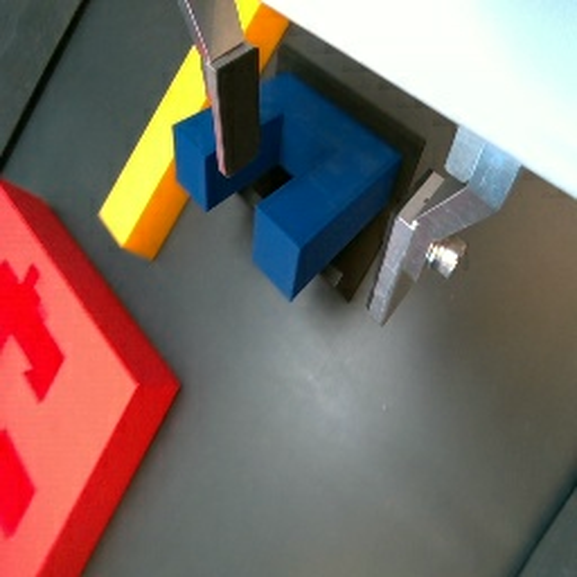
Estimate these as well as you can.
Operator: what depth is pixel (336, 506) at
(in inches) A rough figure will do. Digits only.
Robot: 9
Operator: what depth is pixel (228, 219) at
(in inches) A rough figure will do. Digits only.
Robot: 12
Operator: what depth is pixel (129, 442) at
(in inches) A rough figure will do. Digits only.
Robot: 10
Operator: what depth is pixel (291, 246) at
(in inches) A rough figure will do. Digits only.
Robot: 7
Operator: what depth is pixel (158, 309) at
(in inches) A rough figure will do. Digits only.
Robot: 12
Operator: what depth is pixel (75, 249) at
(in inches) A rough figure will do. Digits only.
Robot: 13
